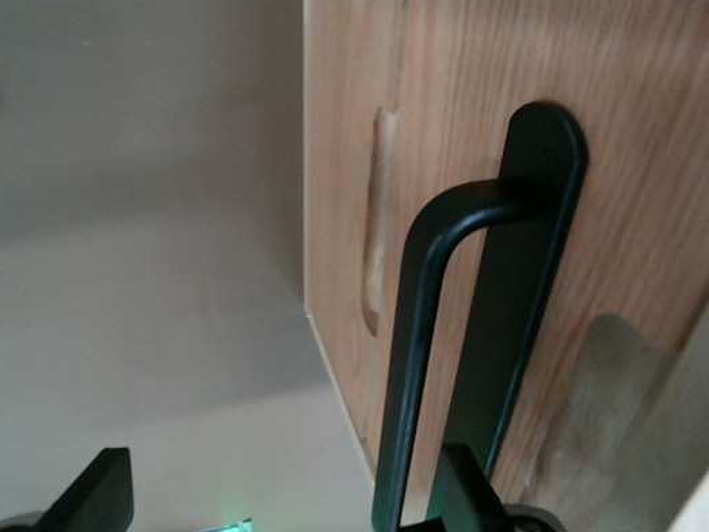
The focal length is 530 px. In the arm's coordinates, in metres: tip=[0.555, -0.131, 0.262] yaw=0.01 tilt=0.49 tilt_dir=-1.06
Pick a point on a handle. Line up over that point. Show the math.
Handle: at (483, 348)
Spot straight below the gripper: (210, 135)
Error right in the picture ≈ 0.066 m
Error up in the picture ≈ 0.017 m (as if seen from straight overhead; perspective puts the point's pixel below the landing spot)
Picture right, in the arm's axes = (cos(yaw), sin(yaw)) = (cos(0.01), sin(0.01)) = (1.000, 0.010)
Picture up, in the arm's axes = (-sin(yaw), cos(yaw)) = (-0.010, 1.000)
Move = error right · picture right + error up · picture up = 0.066 · (1.000, 0.010) + 0.017 · (-0.010, 1.000) = (0.066, 0.018) m
Target = tip + move = (0.555, -0.131) + (0.066, 0.018) = (0.621, -0.113) m
Distance to move = √(0.066² + 0.018²) = 0.068 m
Lined up to begin with (within 0.02 m)? 0.068 ≥ 0.02, so no
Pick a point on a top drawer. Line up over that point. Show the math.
Top drawer: at (494, 91)
Spot straight below the gripper: (210, 135)
Error right in the picture ≈ 0.072 m
Error up in the picture ≈ 0.090 m
Picture right, in the arm's axes = (cos(yaw), sin(yaw)) = (cos(0.01), sin(0.01)) = (1.000, 0.010)
Picture up, in the arm's axes = (-sin(yaw), cos(yaw)) = (-0.010, 1.000)
Move = error right · picture right + error up · picture up = 0.072 · (1.000, 0.010) + 0.090 · (-0.010, 1.000) = (0.071, 0.091) m
Target = tip + move = (0.555, -0.131) + (0.071, 0.091) = (0.626, -0.040) m
Distance to move = √(0.071² + 0.091²) = 0.115 m
Lined up to begin with (within 0.02 m)? 0.115 ≥ 0.02, so no
